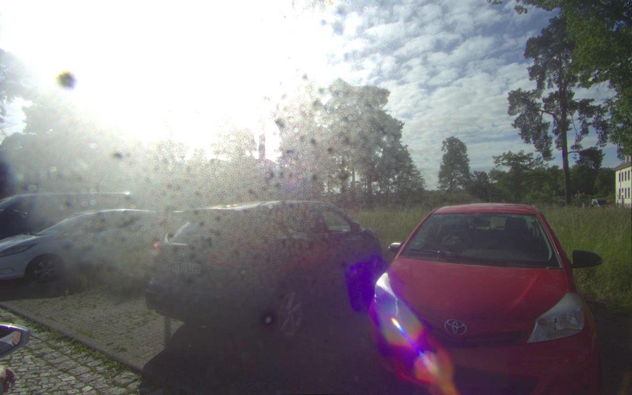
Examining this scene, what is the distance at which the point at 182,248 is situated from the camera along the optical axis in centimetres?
340

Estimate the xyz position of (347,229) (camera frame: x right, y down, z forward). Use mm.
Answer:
(487, 395, 5065)

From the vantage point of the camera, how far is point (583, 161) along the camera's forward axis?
3346 centimetres

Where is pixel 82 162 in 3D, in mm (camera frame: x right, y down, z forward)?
(-29314, -4961, 40461)

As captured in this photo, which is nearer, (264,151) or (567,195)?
(264,151)

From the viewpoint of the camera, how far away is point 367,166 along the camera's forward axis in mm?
57220

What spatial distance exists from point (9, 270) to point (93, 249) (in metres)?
1.51

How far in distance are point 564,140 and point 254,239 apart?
141 ft

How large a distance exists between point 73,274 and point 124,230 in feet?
4.61

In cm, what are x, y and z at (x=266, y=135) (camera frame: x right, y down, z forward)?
(-313, -411, 2029)

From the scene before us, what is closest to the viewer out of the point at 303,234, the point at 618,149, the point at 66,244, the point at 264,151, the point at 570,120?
the point at 303,234

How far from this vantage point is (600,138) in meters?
33.4

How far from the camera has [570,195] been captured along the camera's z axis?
34569 mm

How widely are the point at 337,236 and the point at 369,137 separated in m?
46.5

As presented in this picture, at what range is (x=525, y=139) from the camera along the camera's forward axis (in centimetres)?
3907

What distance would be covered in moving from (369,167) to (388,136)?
5746mm

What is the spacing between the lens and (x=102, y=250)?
7.86 m

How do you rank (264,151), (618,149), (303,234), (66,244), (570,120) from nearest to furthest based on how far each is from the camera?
(303,234) < (66,244) < (264,151) < (618,149) < (570,120)

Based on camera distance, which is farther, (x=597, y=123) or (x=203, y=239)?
(x=597, y=123)

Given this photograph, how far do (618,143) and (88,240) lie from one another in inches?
1274

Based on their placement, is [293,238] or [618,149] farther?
[618,149]

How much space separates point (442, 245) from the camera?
4.39m

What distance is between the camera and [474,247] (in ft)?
14.0
